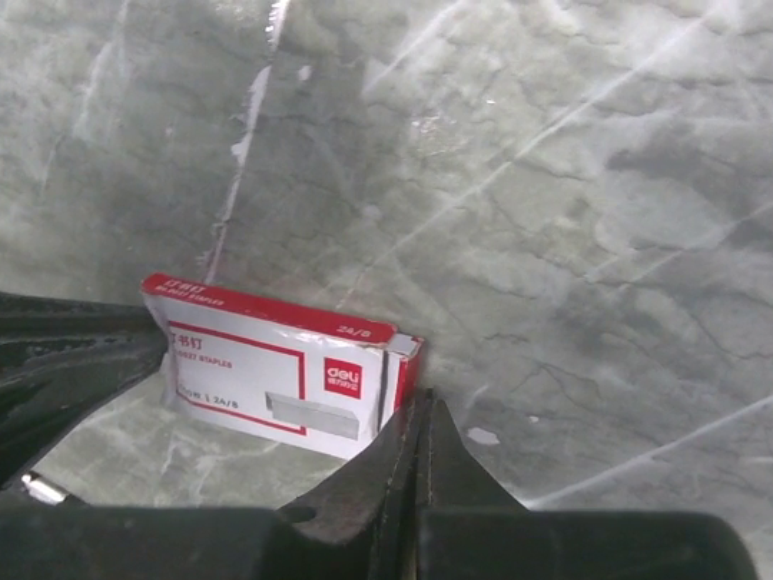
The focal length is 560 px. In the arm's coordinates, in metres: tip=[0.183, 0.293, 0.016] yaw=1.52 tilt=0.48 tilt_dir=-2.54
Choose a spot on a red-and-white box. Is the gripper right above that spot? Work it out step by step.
Red-and-white box: at (279, 371)
Where the gripper would land: (427, 405)
Offset right in the image ~ -0.037 m
Offset up in the image ~ 0.011 m
Image right, in the arm's axes = (cos(yaw), sin(yaw)) = (cos(1.52), sin(1.52)) = (0.051, 0.999)
Image up, in the arm's axes = (-sin(yaw), cos(yaw)) = (-0.999, 0.051)
Move = offset right * image right + offset up * image up = -0.037 * (0.051, 0.999) + 0.011 * (-0.999, 0.051) = (-0.013, -0.036) m
Goal = tip + move = (0.183, 0.293) + (-0.013, -0.036) = (0.170, 0.257) m
Distance to move = sqrt((-0.013)**2 + (-0.036)**2) = 0.038 m
Lined up (within 0.02 m)? 0.038 >= 0.02, so no
